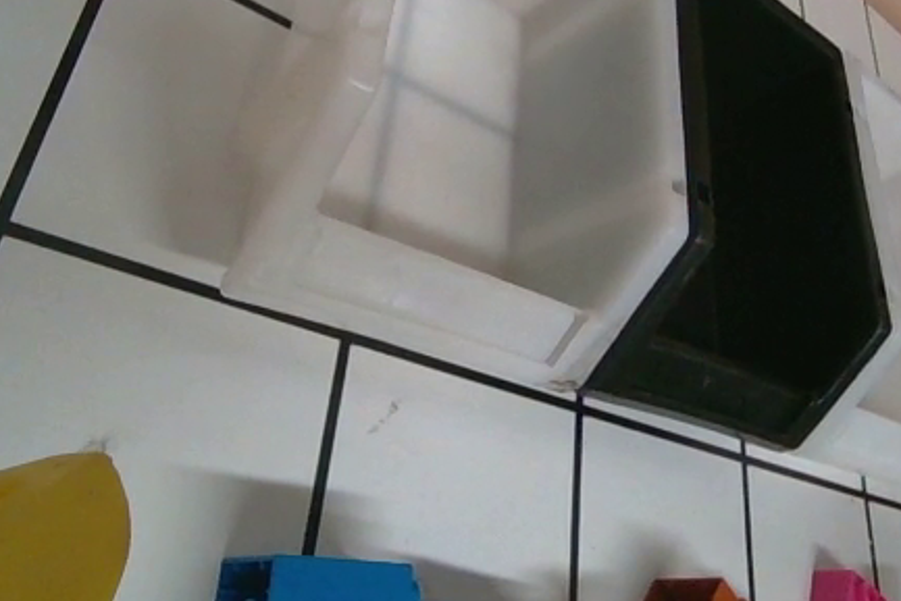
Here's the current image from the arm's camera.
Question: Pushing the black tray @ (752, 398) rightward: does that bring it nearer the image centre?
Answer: No

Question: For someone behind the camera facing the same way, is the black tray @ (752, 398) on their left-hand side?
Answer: No

